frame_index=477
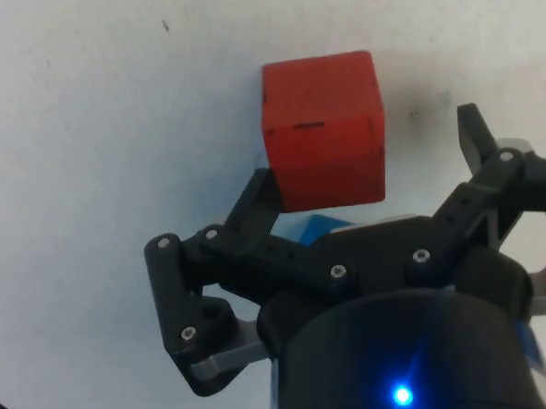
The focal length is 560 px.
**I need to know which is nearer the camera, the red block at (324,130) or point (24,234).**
the red block at (324,130)

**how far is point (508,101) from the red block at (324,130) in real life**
113 millimeters

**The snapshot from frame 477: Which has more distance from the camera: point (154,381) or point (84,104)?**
point (154,381)

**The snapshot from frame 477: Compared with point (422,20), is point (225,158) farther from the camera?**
yes

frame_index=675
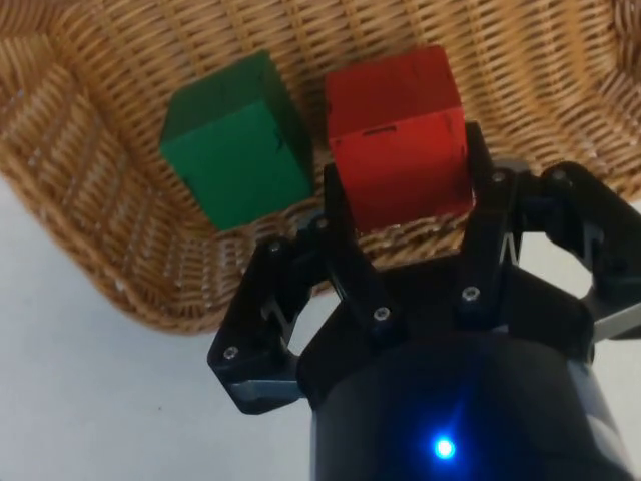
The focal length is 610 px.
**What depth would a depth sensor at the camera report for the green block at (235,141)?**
248 millimeters

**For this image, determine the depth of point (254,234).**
331 millimeters

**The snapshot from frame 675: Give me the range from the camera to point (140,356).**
431 millimeters

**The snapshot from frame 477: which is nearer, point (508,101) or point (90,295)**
point (508,101)

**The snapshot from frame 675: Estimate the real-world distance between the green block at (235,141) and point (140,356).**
237 millimeters

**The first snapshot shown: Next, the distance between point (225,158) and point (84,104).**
73 millimeters

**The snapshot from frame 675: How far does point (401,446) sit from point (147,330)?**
337 millimeters

